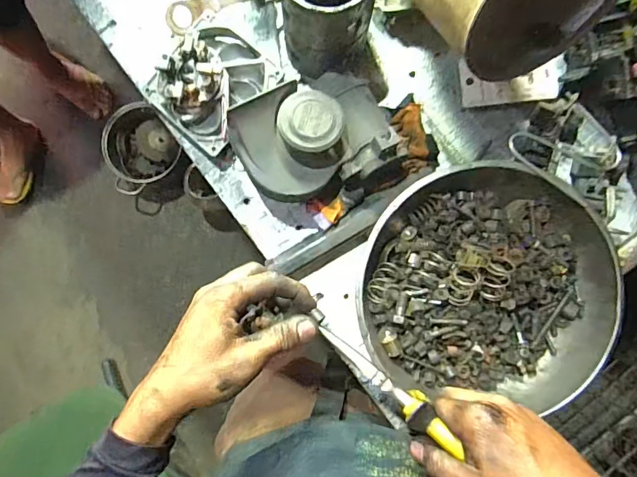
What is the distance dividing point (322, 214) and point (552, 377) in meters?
0.282

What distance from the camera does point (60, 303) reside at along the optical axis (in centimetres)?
140.4

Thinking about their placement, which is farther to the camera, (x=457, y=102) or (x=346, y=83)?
(x=457, y=102)

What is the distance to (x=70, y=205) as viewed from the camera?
136.4 centimetres

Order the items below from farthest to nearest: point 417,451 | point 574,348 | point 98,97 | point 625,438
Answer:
point 98,97 > point 625,438 > point 574,348 > point 417,451

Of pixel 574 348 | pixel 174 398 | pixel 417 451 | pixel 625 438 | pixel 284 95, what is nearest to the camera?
pixel 174 398

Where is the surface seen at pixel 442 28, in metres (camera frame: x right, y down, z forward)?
(0.092, -0.158, 0.341)

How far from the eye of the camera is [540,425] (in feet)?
1.030

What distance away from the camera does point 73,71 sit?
52.71 inches

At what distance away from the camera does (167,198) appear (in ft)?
4.579

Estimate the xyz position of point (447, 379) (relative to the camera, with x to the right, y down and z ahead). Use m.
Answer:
(0.130, 0.144, 0.459)

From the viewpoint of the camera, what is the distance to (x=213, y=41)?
0.485m

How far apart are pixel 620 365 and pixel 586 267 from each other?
108.5 cm

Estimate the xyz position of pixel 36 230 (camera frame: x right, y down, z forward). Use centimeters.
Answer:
(-93.9, -2.9, 139.7)

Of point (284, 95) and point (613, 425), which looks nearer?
point (284, 95)

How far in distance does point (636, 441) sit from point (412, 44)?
1.293 meters

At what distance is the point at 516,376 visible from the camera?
47.3 cm

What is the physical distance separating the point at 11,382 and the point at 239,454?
1358 mm

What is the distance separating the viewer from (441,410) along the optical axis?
336 millimetres

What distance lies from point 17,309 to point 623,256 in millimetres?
1657

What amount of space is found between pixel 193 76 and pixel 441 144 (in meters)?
0.288

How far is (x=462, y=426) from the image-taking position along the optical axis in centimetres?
31.5

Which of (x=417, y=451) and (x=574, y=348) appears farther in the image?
(x=574, y=348)
